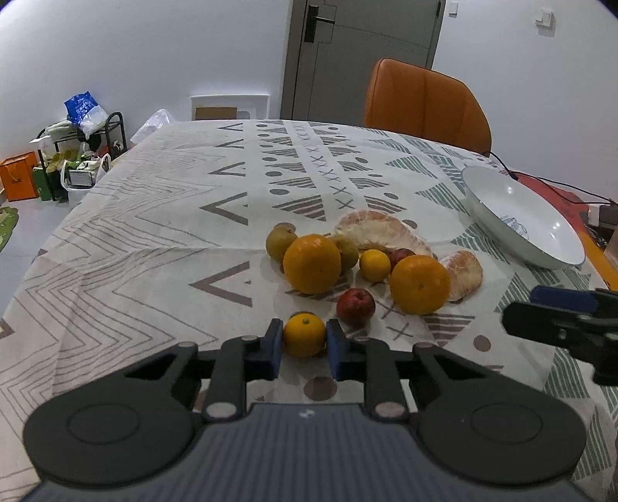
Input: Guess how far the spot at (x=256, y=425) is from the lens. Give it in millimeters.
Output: Approximately 54 mm.
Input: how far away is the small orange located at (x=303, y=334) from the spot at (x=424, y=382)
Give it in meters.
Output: That's roughly 0.072 m.
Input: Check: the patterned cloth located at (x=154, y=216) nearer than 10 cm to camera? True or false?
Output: false
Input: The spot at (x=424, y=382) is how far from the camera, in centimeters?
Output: 7.8 cm.
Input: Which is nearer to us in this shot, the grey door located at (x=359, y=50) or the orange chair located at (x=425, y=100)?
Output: The nearer one is the orange chair.
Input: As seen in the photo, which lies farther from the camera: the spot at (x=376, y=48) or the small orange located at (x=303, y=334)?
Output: Looks like the spot at (x=376, y=48).
